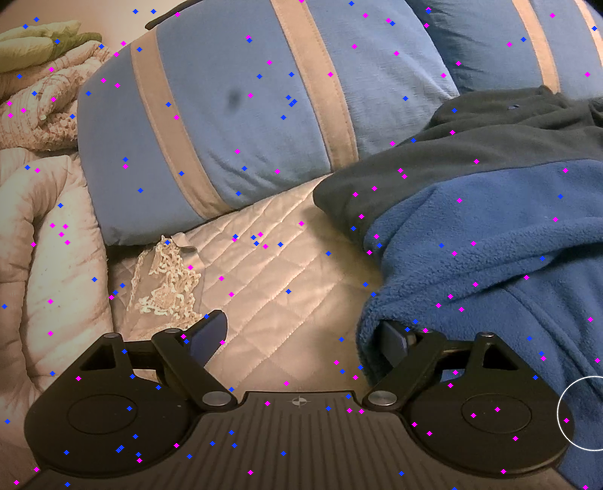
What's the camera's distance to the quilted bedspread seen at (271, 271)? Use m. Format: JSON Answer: {"result_m": 0.259}
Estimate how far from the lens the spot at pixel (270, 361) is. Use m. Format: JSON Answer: {"result_m": 0.181}
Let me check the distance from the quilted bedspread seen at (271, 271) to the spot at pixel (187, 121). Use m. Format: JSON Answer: {"result_m": 0.214}
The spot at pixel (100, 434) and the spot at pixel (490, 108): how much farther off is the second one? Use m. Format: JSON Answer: {"result_m": 0.208}
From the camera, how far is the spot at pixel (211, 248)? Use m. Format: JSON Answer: {"result_m": 0.337}
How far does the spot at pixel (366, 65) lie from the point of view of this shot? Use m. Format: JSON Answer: {"result_m": 0.272}
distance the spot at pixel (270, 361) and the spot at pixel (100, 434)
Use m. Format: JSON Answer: {"result_m": 0.149}
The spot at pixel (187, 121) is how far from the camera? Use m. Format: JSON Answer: {"result_m": 0.294}
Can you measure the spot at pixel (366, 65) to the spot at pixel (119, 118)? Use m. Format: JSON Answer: {"result_m": 0.332}
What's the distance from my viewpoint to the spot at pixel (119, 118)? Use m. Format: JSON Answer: {"result_m": 0.289}
